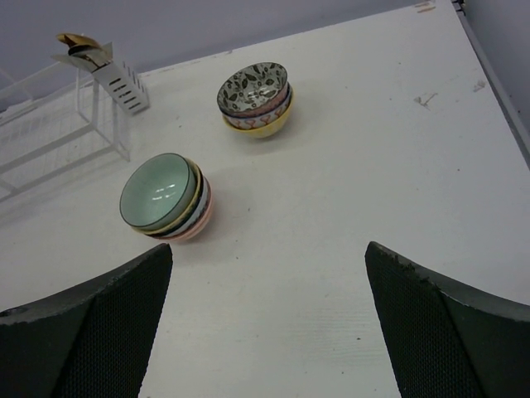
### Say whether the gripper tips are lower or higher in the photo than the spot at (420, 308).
higher

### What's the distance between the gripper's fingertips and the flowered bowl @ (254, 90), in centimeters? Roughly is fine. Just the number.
45

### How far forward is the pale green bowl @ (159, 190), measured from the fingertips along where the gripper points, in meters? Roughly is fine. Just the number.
0.22

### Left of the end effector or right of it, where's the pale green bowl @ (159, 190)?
left

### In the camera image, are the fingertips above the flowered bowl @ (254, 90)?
no

